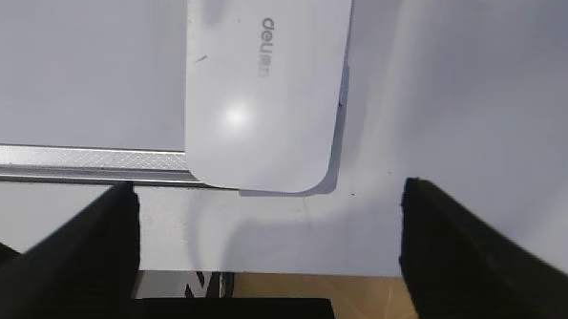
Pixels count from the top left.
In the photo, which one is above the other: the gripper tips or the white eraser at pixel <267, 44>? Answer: the white eraser at pixel <267, 44>
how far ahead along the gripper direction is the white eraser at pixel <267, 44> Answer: around 76 millimeters
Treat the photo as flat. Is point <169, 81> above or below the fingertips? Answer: above
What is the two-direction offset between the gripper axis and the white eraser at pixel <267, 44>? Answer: right 1 millimeter and up 22 millimeters
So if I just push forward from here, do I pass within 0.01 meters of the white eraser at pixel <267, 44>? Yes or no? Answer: no
